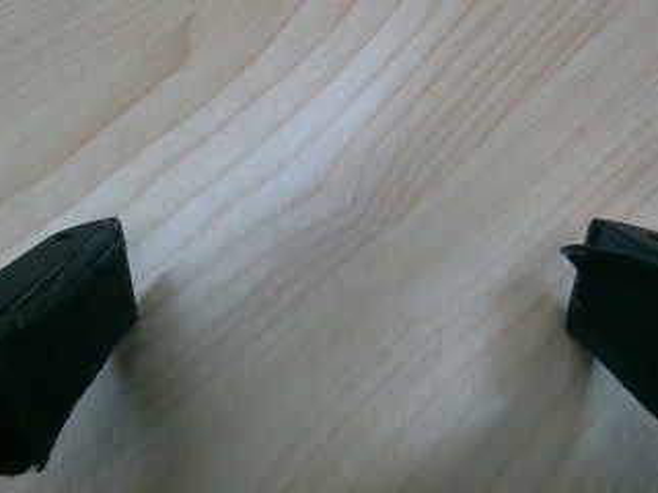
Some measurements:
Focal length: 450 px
Which is nearer in depth, the spot at pixel (151,257) or the spot at pixel (112,294)?
spot at pixel (112,294)

Estimate the camera's range to the spot at pixel (249,192). In centimeters, please. Digits only.
10.7

Camera-to-spot at pixel (502,344) range in centimeters? Digits only.
9.5

